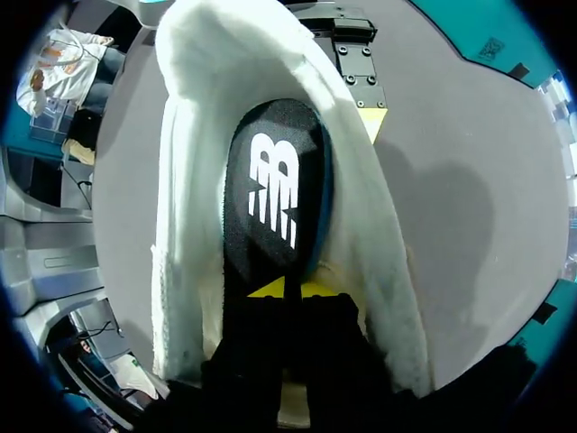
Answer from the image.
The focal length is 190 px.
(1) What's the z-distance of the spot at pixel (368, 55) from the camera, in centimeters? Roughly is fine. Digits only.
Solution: 8
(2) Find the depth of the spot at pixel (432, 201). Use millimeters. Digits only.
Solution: 117
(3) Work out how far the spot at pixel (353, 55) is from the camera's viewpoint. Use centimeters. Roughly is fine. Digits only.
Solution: 8
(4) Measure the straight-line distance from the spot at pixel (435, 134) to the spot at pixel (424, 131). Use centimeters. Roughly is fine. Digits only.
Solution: 1
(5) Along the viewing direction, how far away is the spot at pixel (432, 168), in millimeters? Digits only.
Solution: 117
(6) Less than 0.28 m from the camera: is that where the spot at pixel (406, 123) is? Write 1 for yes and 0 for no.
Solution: 1
